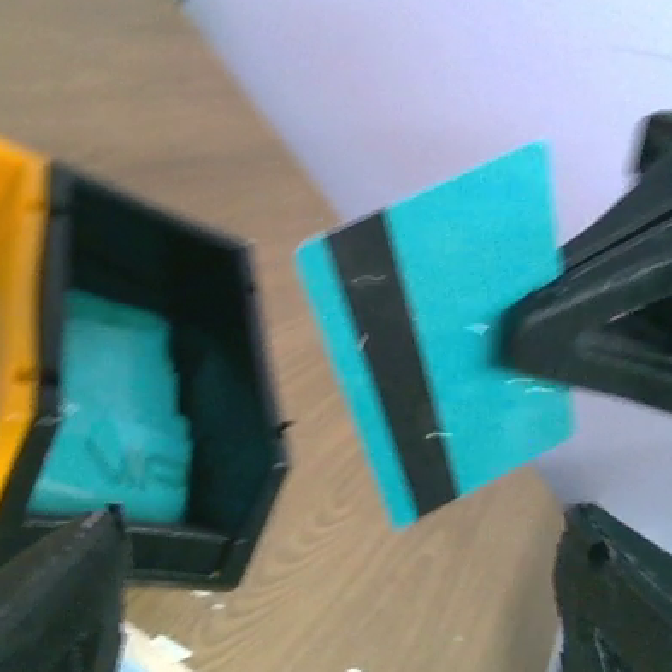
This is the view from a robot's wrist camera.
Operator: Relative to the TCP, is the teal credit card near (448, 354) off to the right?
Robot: Yes
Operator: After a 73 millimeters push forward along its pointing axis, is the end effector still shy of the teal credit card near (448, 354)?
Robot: No
